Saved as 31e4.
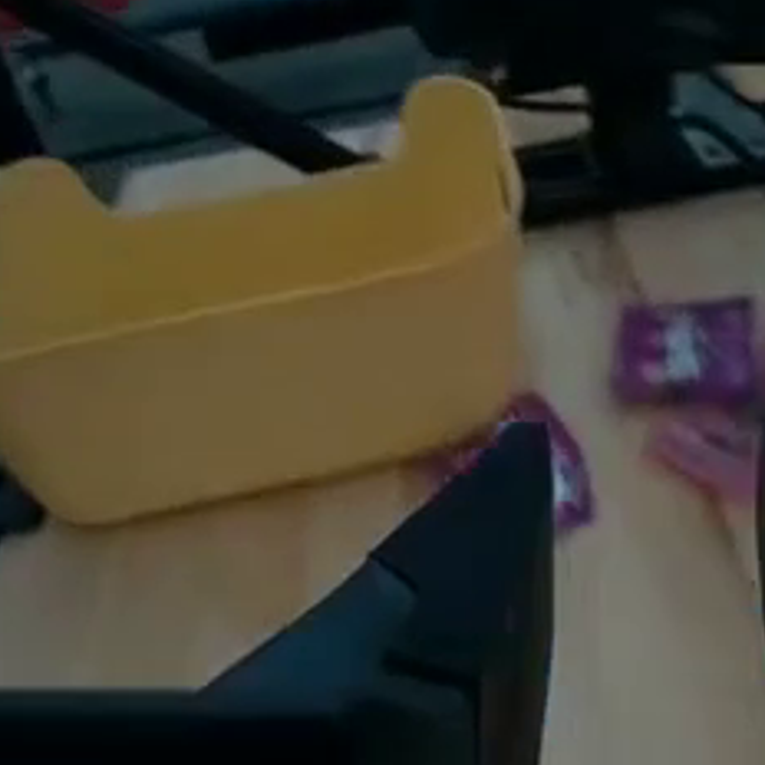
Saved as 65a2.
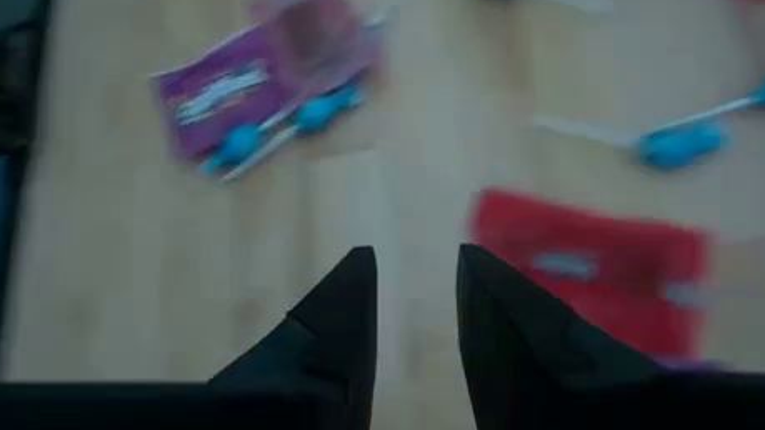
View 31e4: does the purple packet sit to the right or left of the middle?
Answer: right
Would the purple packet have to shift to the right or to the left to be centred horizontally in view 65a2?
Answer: right
